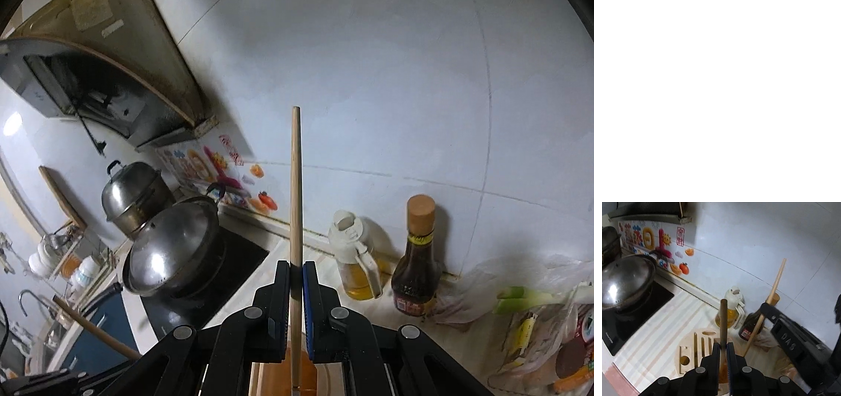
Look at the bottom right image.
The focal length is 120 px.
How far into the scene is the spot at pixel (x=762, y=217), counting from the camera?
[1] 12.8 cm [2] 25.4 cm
[2] 25.4 cm
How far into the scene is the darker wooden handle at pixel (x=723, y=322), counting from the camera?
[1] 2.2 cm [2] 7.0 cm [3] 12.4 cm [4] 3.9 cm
[3] 12.4 cm
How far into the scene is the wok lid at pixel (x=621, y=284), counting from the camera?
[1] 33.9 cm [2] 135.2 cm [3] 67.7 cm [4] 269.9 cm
[1] 33.9 cm
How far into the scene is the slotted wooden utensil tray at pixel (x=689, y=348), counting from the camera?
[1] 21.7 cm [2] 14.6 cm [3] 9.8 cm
[1] 21.7 cm
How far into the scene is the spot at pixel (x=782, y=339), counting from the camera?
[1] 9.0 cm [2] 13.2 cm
[1] 9.0 cm
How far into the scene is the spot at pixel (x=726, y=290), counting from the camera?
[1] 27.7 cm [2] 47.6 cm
[2] 47.6 cm
